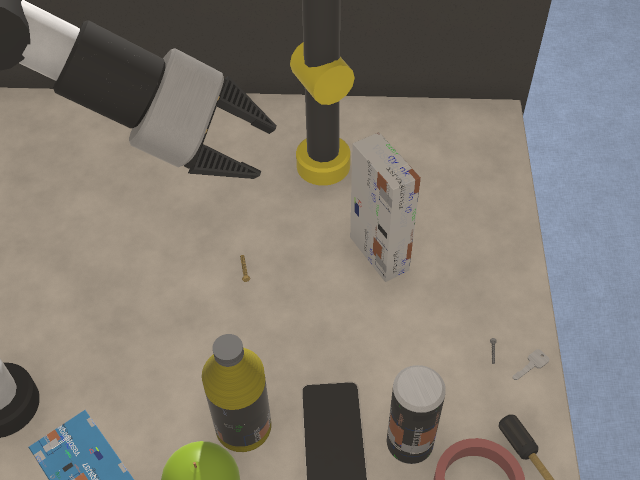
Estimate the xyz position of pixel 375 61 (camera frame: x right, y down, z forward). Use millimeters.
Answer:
(85, -274, 1220)

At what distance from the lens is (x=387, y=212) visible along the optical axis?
37.19 inches

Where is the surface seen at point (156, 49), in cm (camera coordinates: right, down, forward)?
(-25.2, -29.3, 122.4)

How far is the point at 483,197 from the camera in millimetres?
1136

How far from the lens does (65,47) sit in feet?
2.157

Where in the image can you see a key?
(533, 363)

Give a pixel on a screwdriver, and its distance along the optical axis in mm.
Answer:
(522,442), 877 mm

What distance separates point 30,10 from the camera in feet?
2.137

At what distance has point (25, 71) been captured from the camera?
50.08 inches

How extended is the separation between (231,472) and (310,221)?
402mm

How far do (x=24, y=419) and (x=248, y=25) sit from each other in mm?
634

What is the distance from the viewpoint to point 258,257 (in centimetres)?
107.4

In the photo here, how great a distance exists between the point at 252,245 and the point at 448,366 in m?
0.313

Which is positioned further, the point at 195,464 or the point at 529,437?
the point at 529,437

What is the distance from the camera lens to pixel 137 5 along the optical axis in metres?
1.163

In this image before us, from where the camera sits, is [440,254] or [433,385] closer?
[433,385]

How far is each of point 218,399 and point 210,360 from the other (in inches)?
1.58

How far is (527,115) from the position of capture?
2.350m
